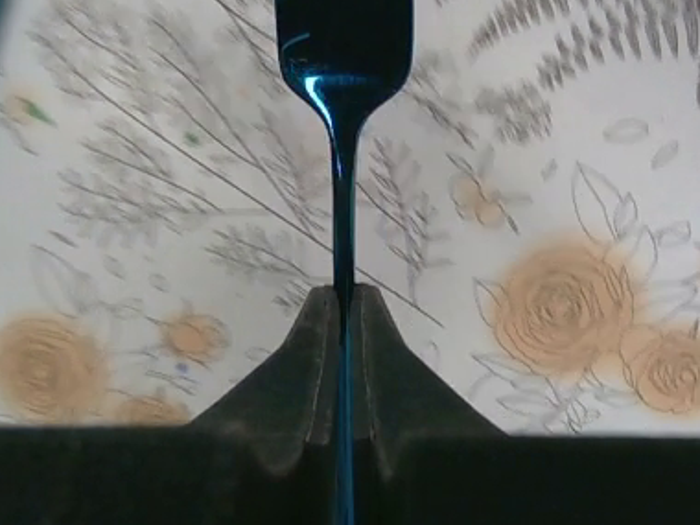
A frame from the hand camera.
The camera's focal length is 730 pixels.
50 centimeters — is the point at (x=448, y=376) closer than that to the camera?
yes

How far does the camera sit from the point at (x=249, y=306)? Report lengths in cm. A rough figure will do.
approximately 23 centimeters

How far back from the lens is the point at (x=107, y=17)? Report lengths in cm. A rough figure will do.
approximately 21 centimeters

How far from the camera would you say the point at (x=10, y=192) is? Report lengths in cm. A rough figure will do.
approximately 23 centimeters

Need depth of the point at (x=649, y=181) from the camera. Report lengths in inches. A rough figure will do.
approximately 8 inches

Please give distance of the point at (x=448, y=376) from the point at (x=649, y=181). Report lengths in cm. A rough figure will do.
approximately 9 centimeters

